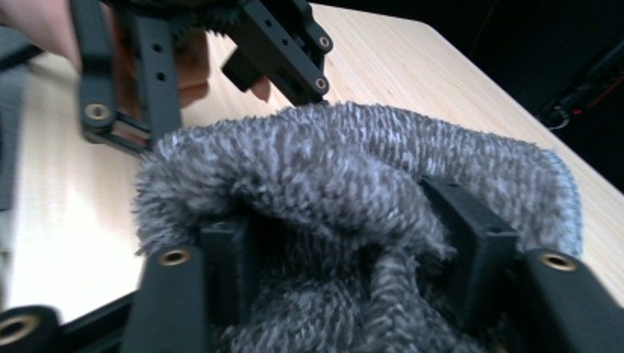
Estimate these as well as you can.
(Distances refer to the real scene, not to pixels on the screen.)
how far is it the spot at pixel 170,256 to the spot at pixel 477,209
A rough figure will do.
7cm.

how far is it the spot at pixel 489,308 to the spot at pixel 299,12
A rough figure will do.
14cm.

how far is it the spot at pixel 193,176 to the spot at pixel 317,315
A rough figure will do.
4cm.

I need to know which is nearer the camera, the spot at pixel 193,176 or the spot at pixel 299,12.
The spot at pixel 193,176.

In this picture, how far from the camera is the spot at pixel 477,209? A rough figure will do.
7cm.

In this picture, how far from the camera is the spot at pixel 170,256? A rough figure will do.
6cm.

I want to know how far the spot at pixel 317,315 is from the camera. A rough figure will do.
8cm.

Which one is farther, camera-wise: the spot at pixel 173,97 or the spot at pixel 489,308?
The spot at pixel 173,97.

